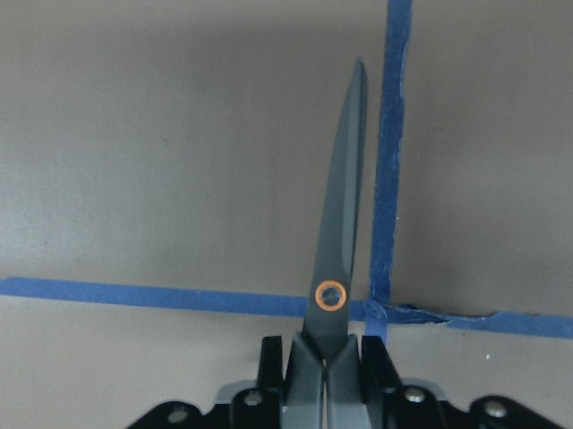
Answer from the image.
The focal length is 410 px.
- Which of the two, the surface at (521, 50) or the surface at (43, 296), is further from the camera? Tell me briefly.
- That's the surface at (43, 296).
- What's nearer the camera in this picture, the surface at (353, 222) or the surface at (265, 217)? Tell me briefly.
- That would be the surface at (353, 222).
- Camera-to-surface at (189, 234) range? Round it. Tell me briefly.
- It's roughly 20 centimetres from the lens.
